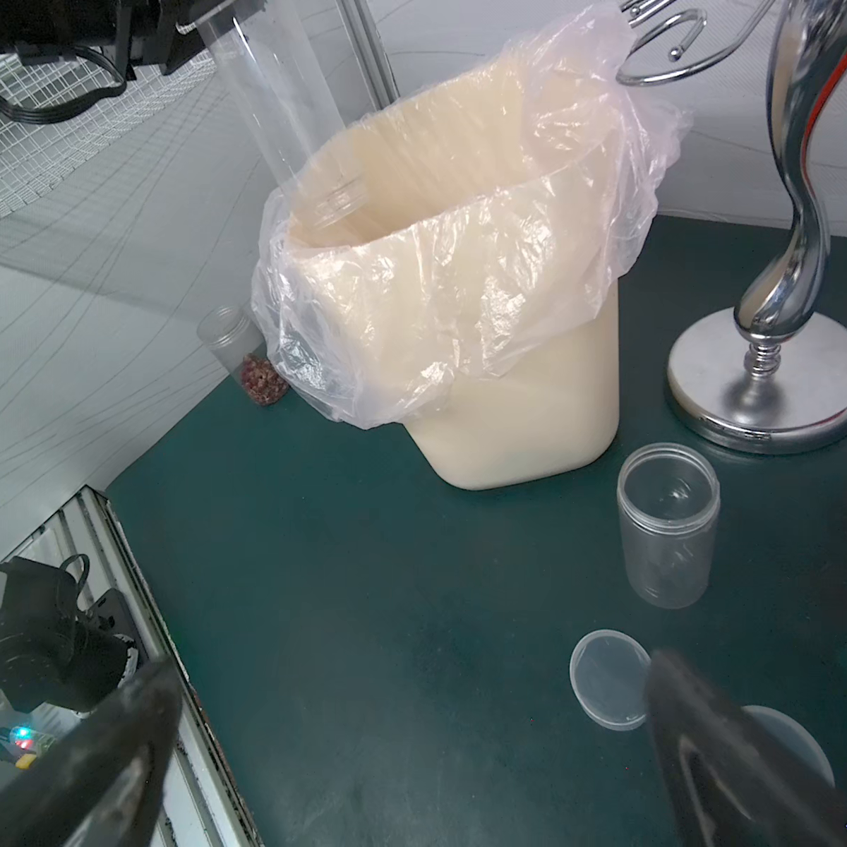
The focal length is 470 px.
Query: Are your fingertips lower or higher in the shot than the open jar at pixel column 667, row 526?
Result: lower
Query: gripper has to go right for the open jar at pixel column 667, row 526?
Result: yes
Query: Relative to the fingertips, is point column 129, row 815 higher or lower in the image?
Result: lower
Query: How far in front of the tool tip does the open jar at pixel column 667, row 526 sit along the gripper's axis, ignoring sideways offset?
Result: 15.0 cm
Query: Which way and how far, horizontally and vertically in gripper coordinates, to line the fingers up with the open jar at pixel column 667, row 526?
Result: right 14.3 cm; down 8.5 cm
